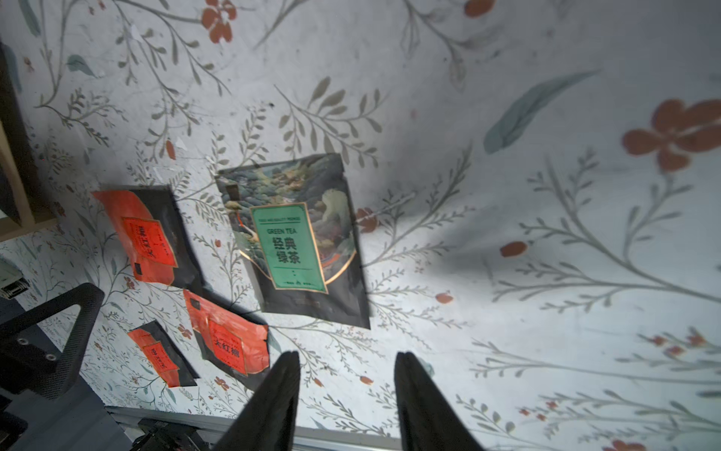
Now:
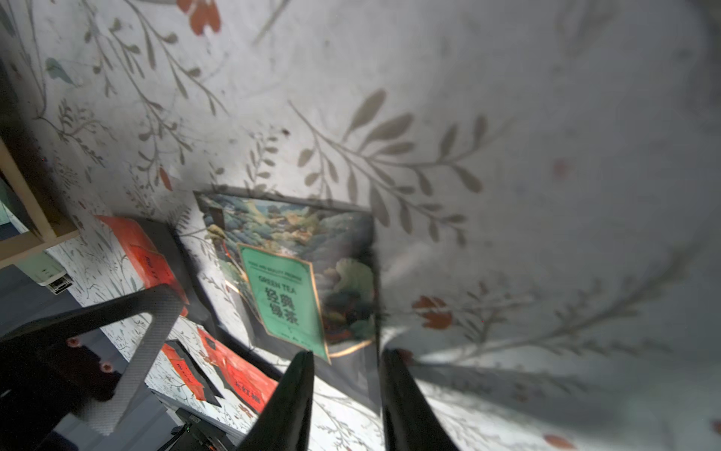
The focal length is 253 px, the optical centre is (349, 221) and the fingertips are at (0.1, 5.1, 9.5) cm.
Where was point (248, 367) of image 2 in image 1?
[230, 318]
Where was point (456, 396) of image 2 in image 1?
[385, 285]
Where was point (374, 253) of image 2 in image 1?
[346, 179]
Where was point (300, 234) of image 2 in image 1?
[296, 183]
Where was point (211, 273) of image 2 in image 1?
[203, 231]
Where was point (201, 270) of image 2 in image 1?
[192, 231]
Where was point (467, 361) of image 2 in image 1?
[388, 252]
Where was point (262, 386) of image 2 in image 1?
[242, 333]
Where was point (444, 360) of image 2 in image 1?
[375, 257]
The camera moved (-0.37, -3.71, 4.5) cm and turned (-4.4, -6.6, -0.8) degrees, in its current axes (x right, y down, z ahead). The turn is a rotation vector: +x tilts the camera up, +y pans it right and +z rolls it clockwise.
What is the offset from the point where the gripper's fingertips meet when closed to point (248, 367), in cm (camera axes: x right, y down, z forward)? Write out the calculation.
Match in image 1: (230, 318)
Lens distortion: small
Corrected for the turn = (230, 318) rotated by (4.4, 6.6, 0.8) degrees = (265, 291)
Disparity in y = 291 − 367 = -76 px
Pixels from centre = 291 − 221 = 70 px
Depth = (focal length × move down − pixels from centre × move ahead) ÷ disparity = (253 × (-3.71) − 70 × 4.5) ÷ (-76) = (-938.63 − 315) ÷ (-76) = -1253.63 ÷ (-76) = 16.5 cm
Right of the camera ≈ -6.6 cm
Down from the camera ≈ 9.0 cm
Offset = (right, down, depth) − fingertips = (-6.6, 9.0, 16.5) − (0.1, 5.1, 9.5) = (-6.7, 3.9, 7.0) cm
Would the fingertips close on that exact spot? no
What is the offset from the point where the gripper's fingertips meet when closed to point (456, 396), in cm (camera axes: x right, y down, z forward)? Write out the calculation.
Match in image 1: (385, 285)
Lens distortion: small
Corrected for the turn = (385, 285) rotated by (4.4, 6.6, 0.8) degrees = (414, 267)
Disparity in y = 267 − 396 = -129 px
Pixels from centre = 267 − 221 = 46 px
Depth = (focal length × move down − pixels from centre × move ahead) ÷ disparity = (253 × (-3.71) − 46 × 4.5) ÷ (-129) = (-938.63 − 207) ÷ (-129) = -1145.63 ÷ (-129) = 8.9 cm
Right of the camera ≈ 3.8 cm
Down from the camera ≈ 5.8 cm
Offset = (right, down, depth) − fingertips = (3.8, 5.8, 8.9) − (0.1, 5.1, 9.5) = (3.7, 0.7, -0.6) cm
Would the fingertips close on that exact spot? maybe
